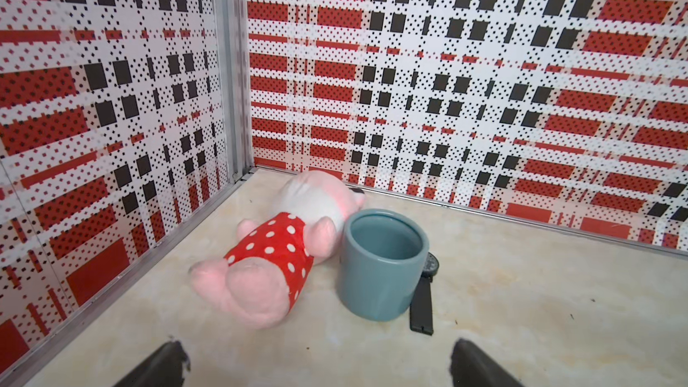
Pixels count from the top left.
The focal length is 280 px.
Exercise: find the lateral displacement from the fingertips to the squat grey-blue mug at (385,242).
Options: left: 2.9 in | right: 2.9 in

right: 2.9 in

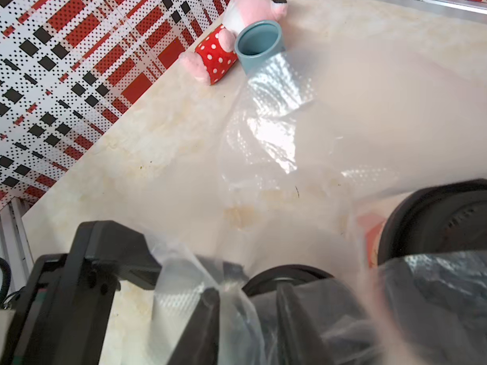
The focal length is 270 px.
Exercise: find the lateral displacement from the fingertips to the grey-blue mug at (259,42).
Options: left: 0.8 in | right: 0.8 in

right: 0.8 in

